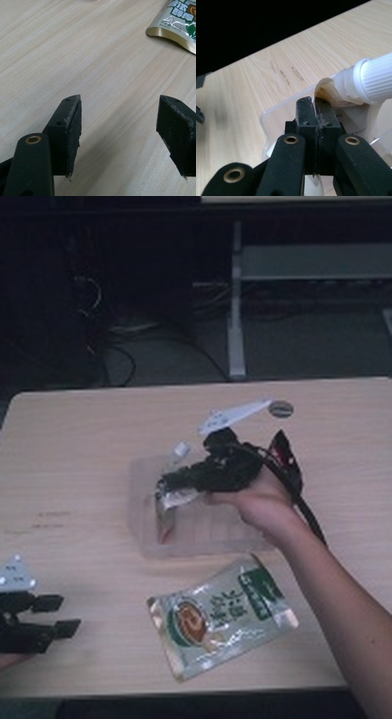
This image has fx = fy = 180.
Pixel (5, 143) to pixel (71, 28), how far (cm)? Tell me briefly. Approximately 11.8 centimeters.
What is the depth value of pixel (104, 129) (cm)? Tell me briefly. Around 14.0 centimeters.
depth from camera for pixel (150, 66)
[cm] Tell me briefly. Roughly 16.9 centimeters from the viewpoint.
